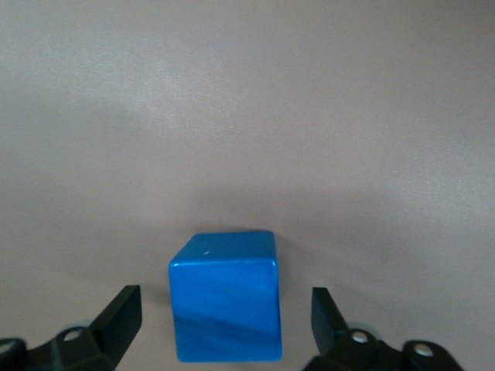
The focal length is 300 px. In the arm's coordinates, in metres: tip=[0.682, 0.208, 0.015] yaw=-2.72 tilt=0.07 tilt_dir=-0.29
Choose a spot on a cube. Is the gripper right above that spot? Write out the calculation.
Cube: at (224, 307)
Where the gripper would land: (229, 295)
Offset right in the image ≈ 0.003 m
Offset up in the image ≈ 0.011 m (as if seen from straight overhead; perspective puts the point's pixel below the landing spot)
Image right, in the arm's axes = (cos(yaw), sin(yaw)) = (cos(-2.72), sin(-2.72)) = (-0.912, -0.409)
Image up, in the arm's axes = (-sin(yaw), cos(yaw)) = (0.409, -0.912)
Move = offset right · image right + offset up · image up = 0.003 · (-0.912, -0.409) + 0.011 · (0.409, -0.912) = (0.002, -0.011) m
Goal = tip + move = (0.682, 0.208) + (0.002, -0.011) = (0.684, 0.197) m
Length of the move = √(0.002² + (-0.011)²) = 0.011 m
Lined up (within 0.02 m)? 0.011 < 0.02, so yes
